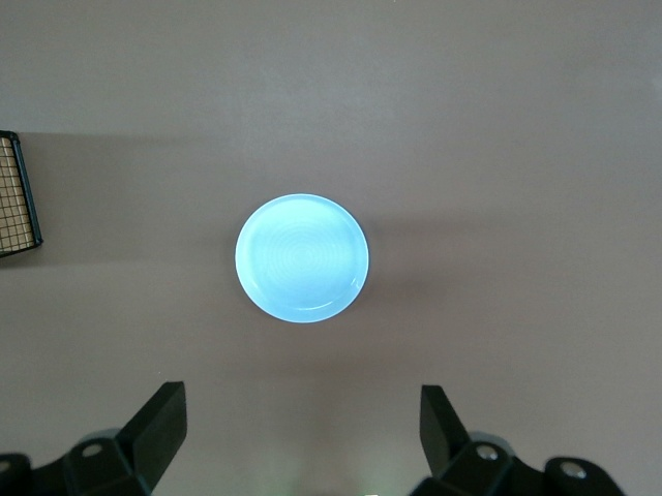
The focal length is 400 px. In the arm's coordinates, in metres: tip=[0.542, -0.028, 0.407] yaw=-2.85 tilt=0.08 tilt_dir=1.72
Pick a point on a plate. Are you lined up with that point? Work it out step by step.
Plate: at (302, 260)
Spot straight below the gripper: (326, 236)
Gap right in the picture ≈ -0.034 m
Gap up in the picture ≈ -0.036 m
Picture right, in the arm's axes = (cos(yaw), sin(yaw)) = (cos(-2.85), sin(-2.85)) = (-0.958, -0.287)
Picture up, in the arm's axes = (-sin(yaw), cos(yaw)) = (0.287, -0.958)
Move = gap right · picture right + gap up · picture up = -0.034 · (-0.958, -0.287) + (-0.036) · (0.287, -0.958) = (0.022, 0.044) m
New position = tip + move = (0.542, -0.028) + (0.022, 0.044) = (0.564, 0.016) m
Length of the move = √(0.022² + 0.044²) = 0.049 m
Lined up (within 0.02 m)? 0.049 ≥ 0.02, so no
